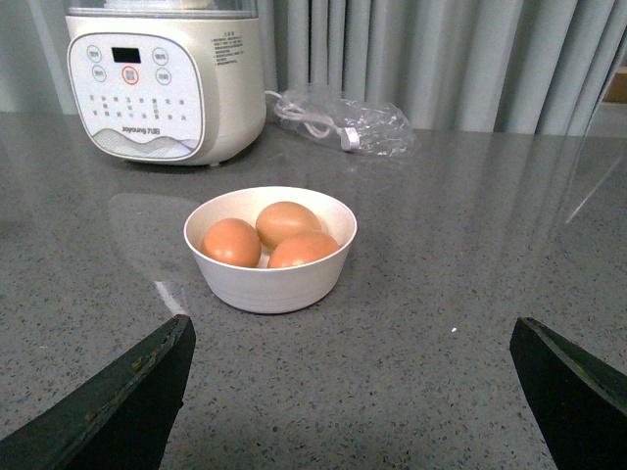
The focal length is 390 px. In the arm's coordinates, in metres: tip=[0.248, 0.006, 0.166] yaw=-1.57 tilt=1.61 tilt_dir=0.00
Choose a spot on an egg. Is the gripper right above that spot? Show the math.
Egg: at (231, 242)
Spot straight below the gripper: below the picture
Gap right in the picture ≈ -0.065 m
Gap up in the picture ≈ 0.150 m
Picture right, in the arm's axes = (cos(yaw), sin(yaw)) = (cos(-1.57), sin(-1.57)) = (0.001, -1.000)
Picture up, in the arm's axes = (-sin(yaw), cos(yaw)) = (1.000, 0.001)
Move = gap right × picture right + gap up × picture up = -0.065 × (0.001, -1.000) + 0.150 × (1.000, 0.001) = (0.150, 0.065) m
Goal = tip + move = (0.248, 0.006) + (0.150, 0.065) = (0.398, 0.071) m
Distance to move = √(0.150² + 0.065²) = 0.163 m
Lined up (within 0.02 m)? 0.163 ≥ 0.02, so no
